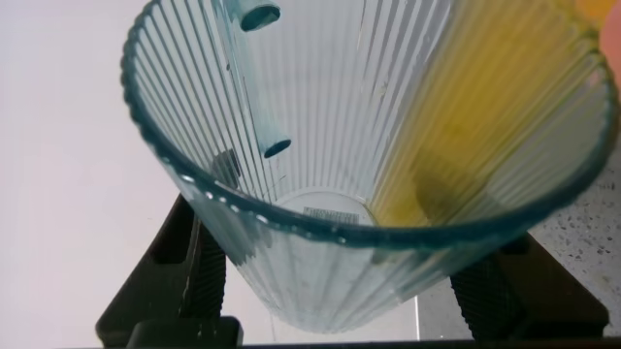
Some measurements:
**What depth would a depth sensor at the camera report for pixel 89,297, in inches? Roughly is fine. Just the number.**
17

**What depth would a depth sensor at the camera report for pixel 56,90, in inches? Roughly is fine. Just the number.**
15

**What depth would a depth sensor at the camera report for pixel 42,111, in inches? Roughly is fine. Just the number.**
15

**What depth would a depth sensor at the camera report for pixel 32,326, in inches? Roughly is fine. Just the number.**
16

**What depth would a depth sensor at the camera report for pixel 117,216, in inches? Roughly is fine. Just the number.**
16

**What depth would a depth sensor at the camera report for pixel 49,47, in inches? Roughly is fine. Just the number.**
15

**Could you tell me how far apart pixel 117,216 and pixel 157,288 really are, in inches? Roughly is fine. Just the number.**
16

